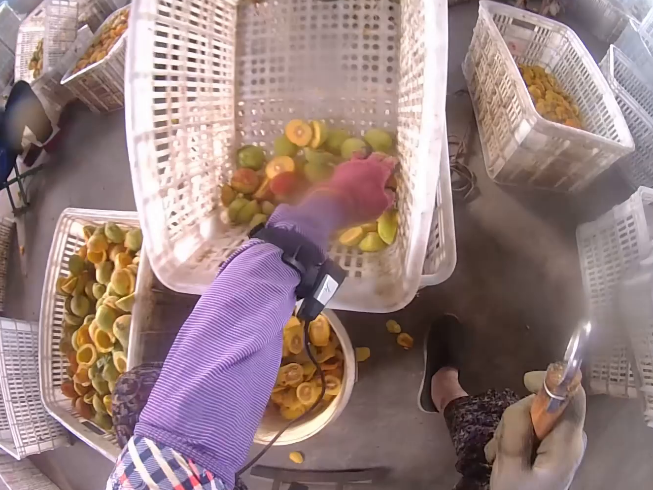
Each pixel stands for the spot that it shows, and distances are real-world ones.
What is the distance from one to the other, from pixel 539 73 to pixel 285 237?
1.01 metres

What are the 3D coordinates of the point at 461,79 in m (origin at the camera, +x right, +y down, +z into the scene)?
(0.430, -0.549, 0.812)

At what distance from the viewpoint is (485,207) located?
73.0 centimetres

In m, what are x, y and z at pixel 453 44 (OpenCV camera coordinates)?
(0.433, -0.717, 0.828)

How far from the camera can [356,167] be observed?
393mm

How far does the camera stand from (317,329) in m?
0.47

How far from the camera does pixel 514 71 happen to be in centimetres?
49.0

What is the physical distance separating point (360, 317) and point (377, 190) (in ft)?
1.24

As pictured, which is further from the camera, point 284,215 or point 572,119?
point 572,119

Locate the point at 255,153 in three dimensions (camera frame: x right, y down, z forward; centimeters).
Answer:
(-13.9, -17.9, 55.9)

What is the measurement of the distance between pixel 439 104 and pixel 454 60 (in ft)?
2.78

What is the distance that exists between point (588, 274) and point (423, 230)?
67.9cm

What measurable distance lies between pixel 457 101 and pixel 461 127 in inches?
3.62

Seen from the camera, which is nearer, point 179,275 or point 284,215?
point 284,215

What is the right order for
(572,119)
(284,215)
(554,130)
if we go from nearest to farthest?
(284,215)
(554,130)
(572,119)

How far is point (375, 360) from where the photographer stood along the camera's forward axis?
2.198ft

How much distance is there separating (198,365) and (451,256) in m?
0.36

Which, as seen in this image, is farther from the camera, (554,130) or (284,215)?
(554,130)

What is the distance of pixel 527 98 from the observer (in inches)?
18.51

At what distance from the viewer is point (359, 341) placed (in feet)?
2.24

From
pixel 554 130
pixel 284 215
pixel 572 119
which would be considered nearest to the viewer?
pixel 284 215

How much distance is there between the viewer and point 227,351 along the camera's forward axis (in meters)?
0.20

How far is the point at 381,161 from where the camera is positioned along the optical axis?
0.42 m
